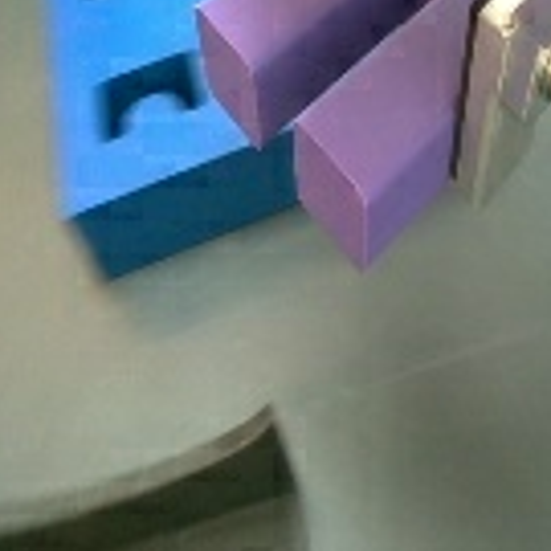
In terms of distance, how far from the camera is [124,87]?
34.2cm

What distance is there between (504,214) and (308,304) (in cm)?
11.0

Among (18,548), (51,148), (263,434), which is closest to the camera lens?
(263,434)

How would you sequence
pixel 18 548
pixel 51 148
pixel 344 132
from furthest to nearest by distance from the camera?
1. pixel 51 148
2. pixel 18 548
3. pixel 344 132

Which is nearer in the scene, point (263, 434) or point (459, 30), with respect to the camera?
point (459, 30)

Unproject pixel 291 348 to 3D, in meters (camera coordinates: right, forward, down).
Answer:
(0.009, 0.322, 0.027)

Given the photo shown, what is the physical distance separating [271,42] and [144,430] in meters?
0.22

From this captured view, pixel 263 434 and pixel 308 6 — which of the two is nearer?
pixel 308 6

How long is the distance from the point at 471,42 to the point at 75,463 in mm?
264

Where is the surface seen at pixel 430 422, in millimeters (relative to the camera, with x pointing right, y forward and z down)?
(73, 298, 51)

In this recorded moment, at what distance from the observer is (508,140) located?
0.12 meters

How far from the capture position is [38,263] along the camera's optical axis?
0.36 meters

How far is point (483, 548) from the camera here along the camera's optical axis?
275 mm

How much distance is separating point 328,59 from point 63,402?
0.24 metres

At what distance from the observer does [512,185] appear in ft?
1.09

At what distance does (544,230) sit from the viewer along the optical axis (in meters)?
0.32

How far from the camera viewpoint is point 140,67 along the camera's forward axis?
1.106 ft

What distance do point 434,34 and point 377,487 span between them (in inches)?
7.74

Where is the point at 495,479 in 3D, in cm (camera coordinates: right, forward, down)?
(9.9, 28.3, 6.9)

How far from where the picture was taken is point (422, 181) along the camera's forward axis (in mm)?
126

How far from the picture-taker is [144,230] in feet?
1.09

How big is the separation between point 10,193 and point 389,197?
0.32m

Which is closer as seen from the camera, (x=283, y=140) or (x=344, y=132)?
(x=344, y=132)
